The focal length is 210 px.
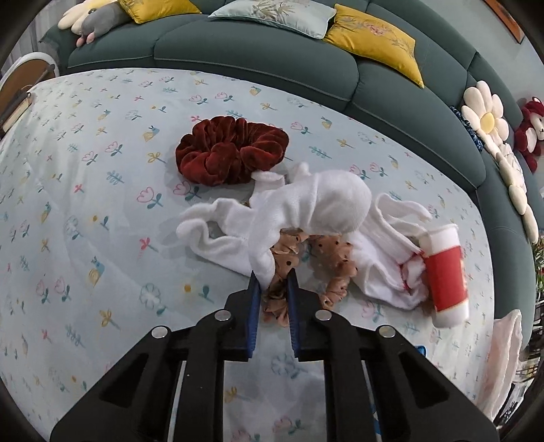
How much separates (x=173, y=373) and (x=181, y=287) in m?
0.074

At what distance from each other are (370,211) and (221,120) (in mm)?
139

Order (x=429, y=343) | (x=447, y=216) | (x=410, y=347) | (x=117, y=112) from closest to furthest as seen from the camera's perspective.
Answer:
(x=410, y=347) < (x=429, y=343) < (x=117, y=112) < (x=447, y=216)

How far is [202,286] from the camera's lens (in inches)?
4.97

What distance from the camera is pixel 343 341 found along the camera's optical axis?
6.1cm

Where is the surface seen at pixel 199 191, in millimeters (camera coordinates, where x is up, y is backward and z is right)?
(22, -154, -57)

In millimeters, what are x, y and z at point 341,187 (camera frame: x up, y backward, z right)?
(15, -89, 30)

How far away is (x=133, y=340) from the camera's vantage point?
0.098m

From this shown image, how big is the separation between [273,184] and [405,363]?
0.448ft

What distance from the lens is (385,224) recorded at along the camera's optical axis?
14.4 cm

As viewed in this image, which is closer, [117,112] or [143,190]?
[143,190]

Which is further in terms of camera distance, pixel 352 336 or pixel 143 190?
pixel 143 190

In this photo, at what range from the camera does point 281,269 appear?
0.114 m

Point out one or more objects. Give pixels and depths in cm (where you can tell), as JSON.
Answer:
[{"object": "white sock", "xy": [320, 204], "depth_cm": 9.1}, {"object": "pale floral sheet", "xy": [85, 204]}, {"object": "tan dotted scrunchie", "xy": [332, 262], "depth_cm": 13.6}, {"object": "green sofa", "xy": [255, 51], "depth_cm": 46.7}, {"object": "dark red velvet scrunchie", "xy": [231, 153], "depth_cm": 14.3}]

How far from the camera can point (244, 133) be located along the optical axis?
0.159 metres

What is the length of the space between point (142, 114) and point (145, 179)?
0.096 meters

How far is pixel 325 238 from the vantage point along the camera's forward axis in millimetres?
138

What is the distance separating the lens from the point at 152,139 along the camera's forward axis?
0.165 m
